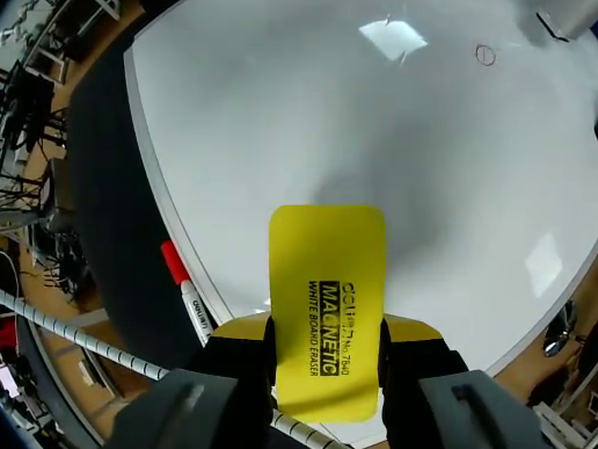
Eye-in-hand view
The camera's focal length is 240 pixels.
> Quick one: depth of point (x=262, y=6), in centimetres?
18.5 centimetres
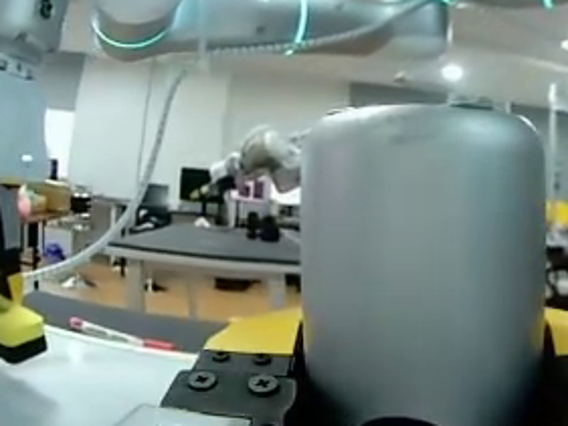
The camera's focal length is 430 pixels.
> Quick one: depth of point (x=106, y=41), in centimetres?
38.2 centimetres
